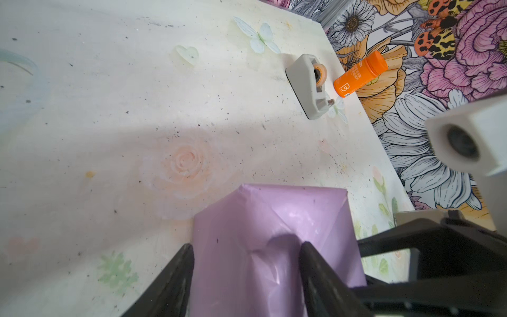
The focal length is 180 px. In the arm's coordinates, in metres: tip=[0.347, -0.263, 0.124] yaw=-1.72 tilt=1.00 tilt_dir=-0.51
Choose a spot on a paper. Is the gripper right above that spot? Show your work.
Paper: pixel (274, 214)
Going straight down, the gripper lands at: (245, 255)
Offset right in the image ≈ 0.012 m
Offset up in the image ≈ 0.019 m
Image right, in the arm's axes = (cos(yaw), sin(yaw)) = (cos(-1.72), sin(-1.72)) = (-0.149, -0.989)
Image up, in the arm's axes = (-sin(yaw), cos(yaw)) = (0.989, -0.149)
Move = offset right × image right + offset up × image up = 0.012 × (-0.149, -0.989) + 0.019 × (0.989, -0.149) = (0.017, -0.015) m
Target = tip + move = (0.347, -0.263) + (0.017, -0.015) = (0.364, -0.278) m
Length of the move = √(0.017² + (-0.015)²) = 0.023 m
Lined up (within 0.02 m)? 0.023 ≥ 0.02, so no
